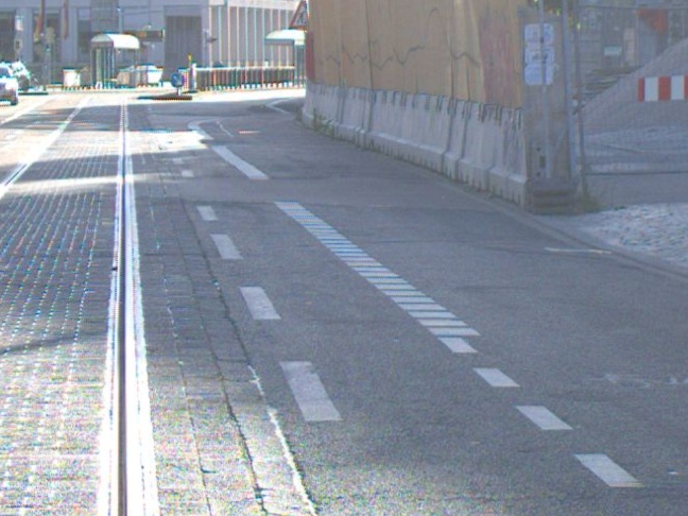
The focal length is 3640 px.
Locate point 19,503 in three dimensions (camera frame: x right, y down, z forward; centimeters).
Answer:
(-107, 80, 1204)

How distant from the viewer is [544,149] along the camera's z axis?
40151mm

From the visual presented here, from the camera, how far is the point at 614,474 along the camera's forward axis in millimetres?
12751

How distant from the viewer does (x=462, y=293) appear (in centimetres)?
2227

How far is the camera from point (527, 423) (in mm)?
14479

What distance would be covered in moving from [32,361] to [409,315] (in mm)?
3346

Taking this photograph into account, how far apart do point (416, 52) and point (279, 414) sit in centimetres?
4623

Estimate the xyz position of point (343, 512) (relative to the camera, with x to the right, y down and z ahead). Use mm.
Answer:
(-1, 821, 11885)

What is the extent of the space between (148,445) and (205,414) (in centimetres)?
93

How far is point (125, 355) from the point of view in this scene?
58.0 feet

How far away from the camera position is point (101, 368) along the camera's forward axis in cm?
1711

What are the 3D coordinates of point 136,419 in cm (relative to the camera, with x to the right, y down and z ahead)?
(-85, 66, 1489)

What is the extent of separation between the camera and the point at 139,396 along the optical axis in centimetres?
1574

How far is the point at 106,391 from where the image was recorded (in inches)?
624

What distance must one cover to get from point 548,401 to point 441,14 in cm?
4010

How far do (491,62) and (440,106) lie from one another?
7.45 m

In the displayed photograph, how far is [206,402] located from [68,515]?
3654 mm

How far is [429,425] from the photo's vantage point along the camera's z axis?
1443 centimetres
